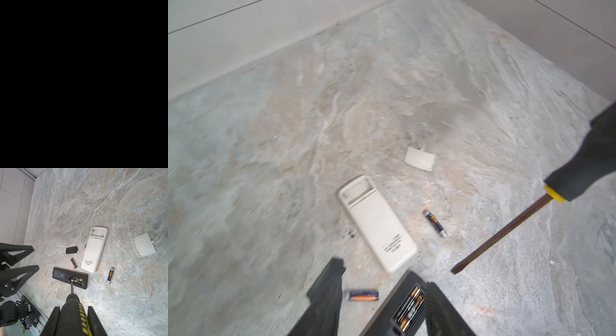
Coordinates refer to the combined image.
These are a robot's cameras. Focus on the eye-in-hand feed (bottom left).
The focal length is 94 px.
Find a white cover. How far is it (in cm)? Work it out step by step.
Pixel: (143, 245)
Endpoints: (140, 235), (148, 255)
Apparent size = sqrt((148 - 140)**2 + (255 - 235)**2) = 22 px
True size ~ 4.9 cm
Depth = focal length * true size / apparent size = 94 * 4.9 / 22 = 20.9 cm
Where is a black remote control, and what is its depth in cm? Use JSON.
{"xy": [60, 274], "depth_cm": 38.4}
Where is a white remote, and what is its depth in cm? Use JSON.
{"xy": [93, 253], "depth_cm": 29.1}
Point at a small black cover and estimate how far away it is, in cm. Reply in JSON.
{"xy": [72, 250], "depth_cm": 37.0}
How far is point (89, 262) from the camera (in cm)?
29.7
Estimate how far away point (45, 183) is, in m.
0.556
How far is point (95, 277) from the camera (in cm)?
29.9
